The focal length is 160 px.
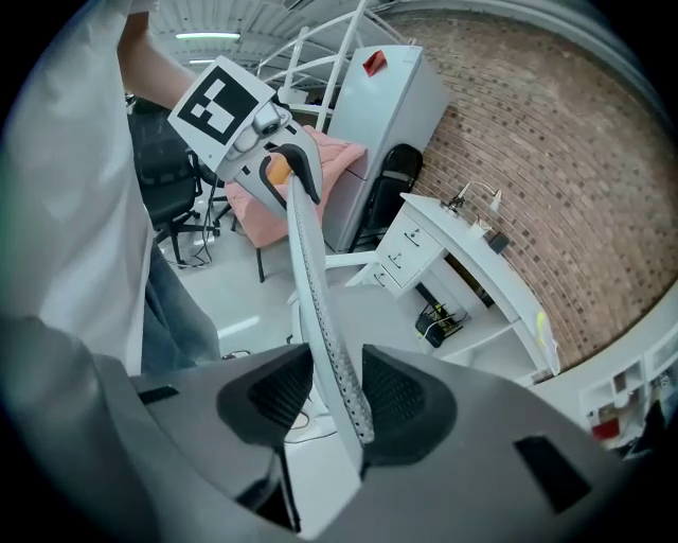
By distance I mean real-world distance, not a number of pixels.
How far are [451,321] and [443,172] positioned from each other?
47.77 inches

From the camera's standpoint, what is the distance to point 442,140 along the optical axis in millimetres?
899

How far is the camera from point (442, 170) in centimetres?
99.4

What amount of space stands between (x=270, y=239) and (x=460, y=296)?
140.0 centimetres

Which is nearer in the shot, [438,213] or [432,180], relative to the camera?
[438,213]

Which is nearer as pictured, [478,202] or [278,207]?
[278,207]

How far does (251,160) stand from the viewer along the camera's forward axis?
150mm

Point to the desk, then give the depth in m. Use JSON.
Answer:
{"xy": [482, 270], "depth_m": 0.561}

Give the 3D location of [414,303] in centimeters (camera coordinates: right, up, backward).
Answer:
(64.4, -31.8, -129.4)

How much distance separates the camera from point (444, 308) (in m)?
1.21

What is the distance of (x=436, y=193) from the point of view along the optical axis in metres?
1.09

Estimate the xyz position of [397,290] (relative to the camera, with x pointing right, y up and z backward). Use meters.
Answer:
(0.378, -0.151, -1.013)

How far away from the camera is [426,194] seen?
1158 millimetres

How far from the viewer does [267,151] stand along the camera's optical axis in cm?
15.2

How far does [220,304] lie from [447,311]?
168.3 centimetres

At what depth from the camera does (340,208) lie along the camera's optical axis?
1.13 m

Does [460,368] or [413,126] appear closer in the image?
[460,368]

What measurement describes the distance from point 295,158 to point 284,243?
3.855 ft
